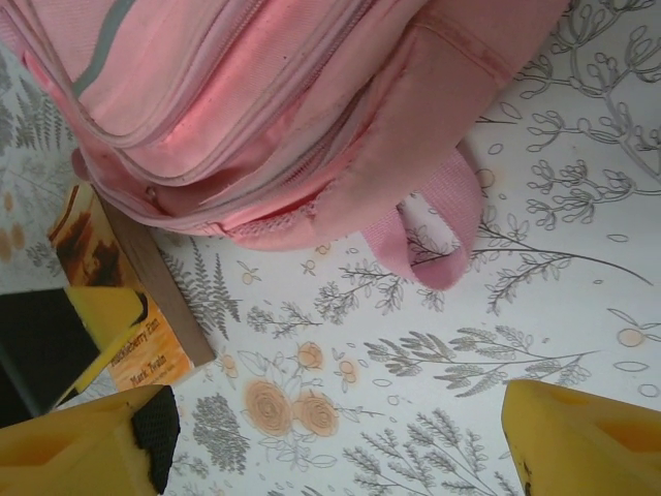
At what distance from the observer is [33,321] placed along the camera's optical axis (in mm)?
180

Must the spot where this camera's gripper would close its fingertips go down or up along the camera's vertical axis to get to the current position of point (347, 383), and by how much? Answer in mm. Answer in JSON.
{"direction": "down", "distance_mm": 45}

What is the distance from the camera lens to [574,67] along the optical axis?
163mm

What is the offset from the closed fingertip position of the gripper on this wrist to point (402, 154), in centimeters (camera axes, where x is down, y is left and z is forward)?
(-7.0, -2.4, 5.7)

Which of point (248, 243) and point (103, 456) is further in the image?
point (248, 243)

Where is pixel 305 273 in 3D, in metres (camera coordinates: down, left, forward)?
(0.015, 0.017, 0.244)

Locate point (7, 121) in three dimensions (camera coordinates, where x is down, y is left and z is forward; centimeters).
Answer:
(-12.9, 33.2, 40.7)

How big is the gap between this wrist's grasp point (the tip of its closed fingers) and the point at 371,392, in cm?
14.7

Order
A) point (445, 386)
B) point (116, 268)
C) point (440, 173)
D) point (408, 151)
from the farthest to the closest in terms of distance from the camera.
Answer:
1. point (116, 268)
2. point (445, 386)
3. point (440, 173)
4. point (408, 151)

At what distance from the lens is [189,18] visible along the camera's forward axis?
0.181 m

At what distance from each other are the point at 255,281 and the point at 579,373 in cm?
18.6

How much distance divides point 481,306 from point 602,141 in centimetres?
8.7

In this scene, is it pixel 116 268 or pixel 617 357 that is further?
pixel 116 268

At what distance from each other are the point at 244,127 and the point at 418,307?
12.5cm

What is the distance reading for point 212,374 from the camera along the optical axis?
0.981 feet

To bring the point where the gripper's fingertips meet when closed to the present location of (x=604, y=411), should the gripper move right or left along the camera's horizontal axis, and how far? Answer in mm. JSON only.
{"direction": "right", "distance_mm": 48}

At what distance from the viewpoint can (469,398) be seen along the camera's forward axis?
203mm

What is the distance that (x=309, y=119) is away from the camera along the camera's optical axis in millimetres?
155

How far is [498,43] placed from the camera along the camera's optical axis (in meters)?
0.144

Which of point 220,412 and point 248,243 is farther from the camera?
point 220,412

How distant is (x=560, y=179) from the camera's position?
0.170 m

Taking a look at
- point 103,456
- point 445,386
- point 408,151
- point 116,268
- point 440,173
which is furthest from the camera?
point 116,268

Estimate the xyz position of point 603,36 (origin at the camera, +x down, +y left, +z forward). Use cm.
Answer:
(-8.3, -10.6, 15.7)

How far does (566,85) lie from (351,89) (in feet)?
0.303

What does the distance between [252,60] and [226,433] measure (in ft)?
0.845

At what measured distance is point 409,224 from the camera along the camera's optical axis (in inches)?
8.13

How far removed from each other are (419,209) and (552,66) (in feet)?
0.270
